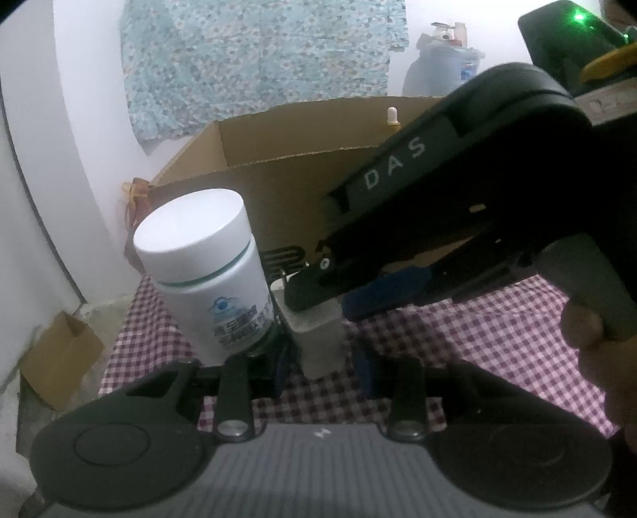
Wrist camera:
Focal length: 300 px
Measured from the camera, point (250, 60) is 113.4 cm away.
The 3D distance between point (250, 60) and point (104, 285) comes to 121.1 cm.
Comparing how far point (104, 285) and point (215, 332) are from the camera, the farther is point (104, 285).
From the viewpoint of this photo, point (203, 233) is 9.2 cm away.
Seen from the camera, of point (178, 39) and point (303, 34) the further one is point (303, 34).
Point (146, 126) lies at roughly 114.7 cm from the camera.
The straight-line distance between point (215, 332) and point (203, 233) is 4.3 cm.
